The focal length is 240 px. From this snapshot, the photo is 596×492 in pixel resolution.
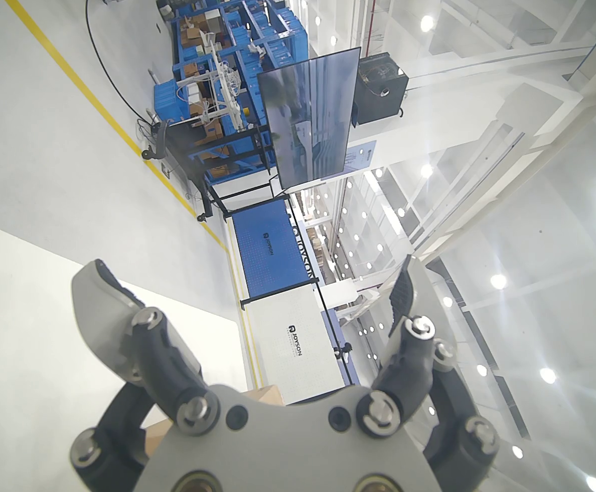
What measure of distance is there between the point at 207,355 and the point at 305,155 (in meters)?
2.565

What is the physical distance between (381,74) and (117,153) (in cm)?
313.0

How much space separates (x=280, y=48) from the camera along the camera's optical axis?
3.744 meters

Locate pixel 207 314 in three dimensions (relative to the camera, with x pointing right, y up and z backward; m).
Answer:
(-0.254, -0.192, -0.660)

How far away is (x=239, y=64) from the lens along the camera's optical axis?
3.562 m

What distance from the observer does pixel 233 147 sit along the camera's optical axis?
2626 mm

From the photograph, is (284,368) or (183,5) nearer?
(284,368)

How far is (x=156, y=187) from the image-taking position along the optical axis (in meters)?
1.939

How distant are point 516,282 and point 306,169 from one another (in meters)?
4.067

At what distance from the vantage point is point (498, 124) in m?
3.707

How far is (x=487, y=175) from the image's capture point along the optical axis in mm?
3839

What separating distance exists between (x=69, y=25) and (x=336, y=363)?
3.859 m

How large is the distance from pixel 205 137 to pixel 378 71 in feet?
7.808

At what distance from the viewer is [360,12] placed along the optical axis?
392.4 centimetres

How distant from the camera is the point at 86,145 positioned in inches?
48.47

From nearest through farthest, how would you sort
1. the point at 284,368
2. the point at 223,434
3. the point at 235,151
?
the point at 223,434
the point at 235,151
the point at 284,368

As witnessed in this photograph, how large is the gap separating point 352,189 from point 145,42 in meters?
4.820

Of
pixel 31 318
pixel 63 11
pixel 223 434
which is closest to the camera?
pixel 223 434

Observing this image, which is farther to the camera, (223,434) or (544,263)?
(544,263)

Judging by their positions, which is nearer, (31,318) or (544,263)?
(31,318)

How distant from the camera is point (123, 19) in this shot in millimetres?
2104

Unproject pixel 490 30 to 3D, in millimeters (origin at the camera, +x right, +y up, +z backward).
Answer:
(2663, 2966, -3074)

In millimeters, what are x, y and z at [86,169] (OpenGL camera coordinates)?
(-1126, 409, -1194)
